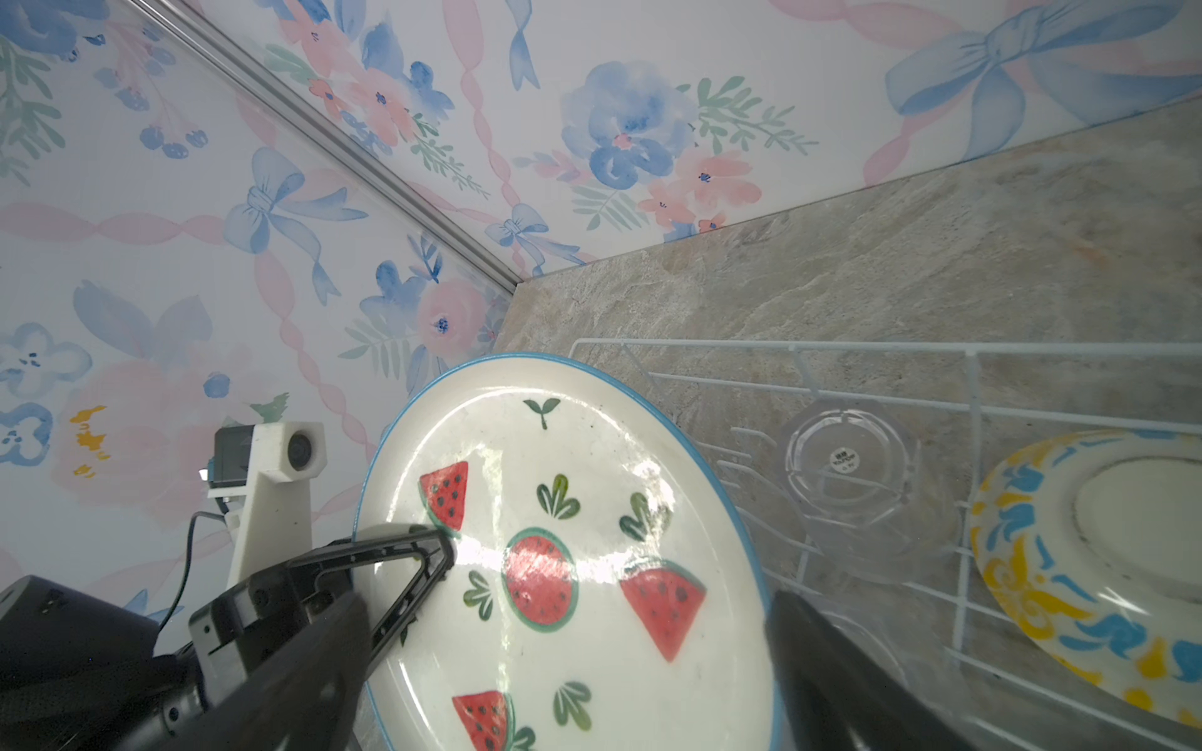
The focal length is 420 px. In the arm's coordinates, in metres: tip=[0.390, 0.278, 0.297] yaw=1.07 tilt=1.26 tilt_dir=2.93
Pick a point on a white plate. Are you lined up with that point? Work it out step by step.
White plate: pixel (561, 661)
Spot straight below the gripper: (716, 654)
Error right in the image ≈ -0.070 m
Error up in the image ≈ 0.004 m
Image right, in the arm's axes = (cos(yaw), sin(yaw)) = (cos(1.07), sin(1.07)) = (0.480, 0.877)
Image up, in the arm's axes = (-sin(yaw), cos(yaw)) = (-0.877, 0.480)
Move = error right · image right + error up · image up = -0.070 · (0.480, 0.877) + 0.004 · (-0.877, 0.480) = (-0.037, -0.059) m
New position = tip + move = (0.390, 0.278) + (-0.037, -0.059) = (0.353, 0.219) m
Distance to move = √((-0.037)² + (-0.059)²) = 0.070 m
Lined up (within 0.02 m)? 0.070 ≥ 0.02, so no
